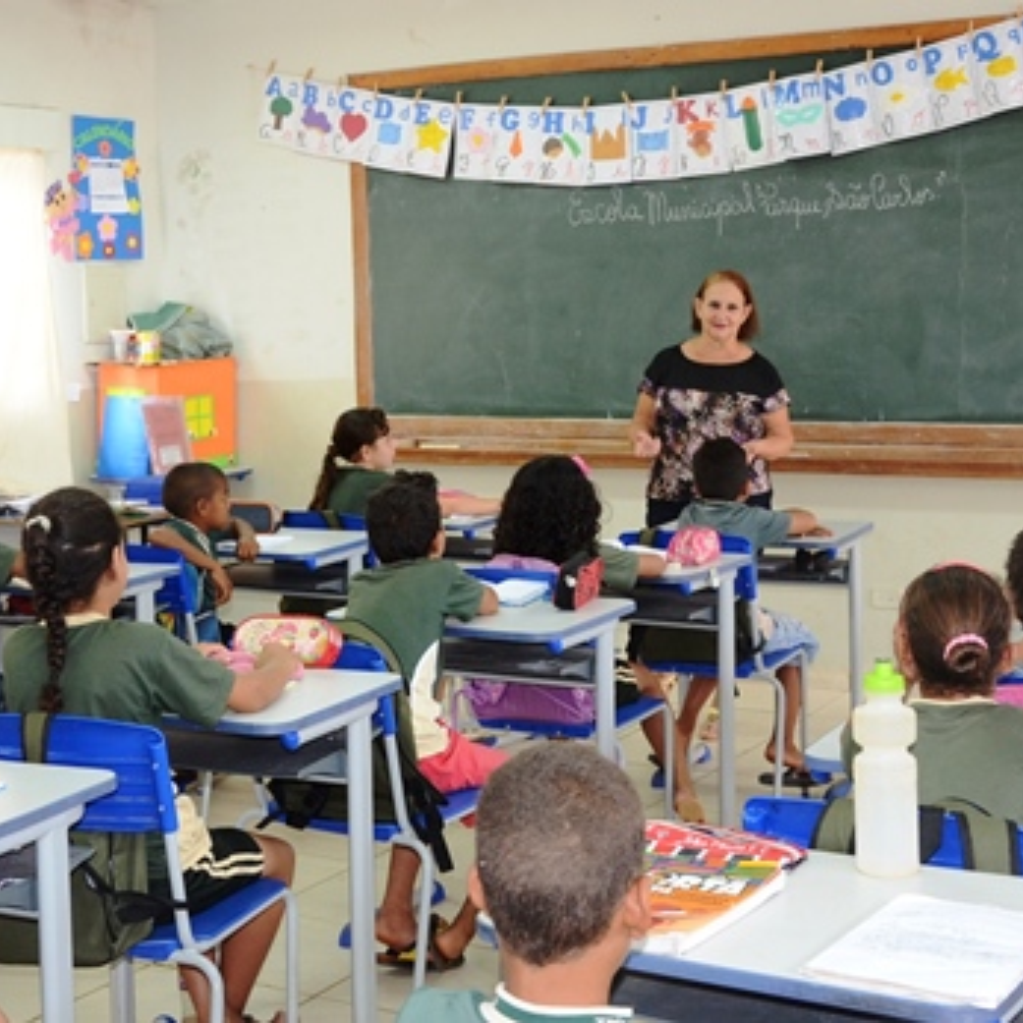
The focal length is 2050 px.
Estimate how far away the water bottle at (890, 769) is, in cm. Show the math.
Endpoints: (880, 661), (887, 878)
Physical size ≈ 26.3 cm
Apparent size = √((887 - 880)² + (878 - 661)²) = 217 px
Depth = focal length × physical size / apparent size = 2050 × 26.3 / 217 = 248.5 cm
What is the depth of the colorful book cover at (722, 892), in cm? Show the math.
Endpoints: (646, 854), (805, 854)
Physical size ≈ 18.9 cm
Apparent size = 805 - 646 = 159 px
Depth = focal length × physical size / apparent size = 2050 × 18.9 / 159 = 243.7 cm
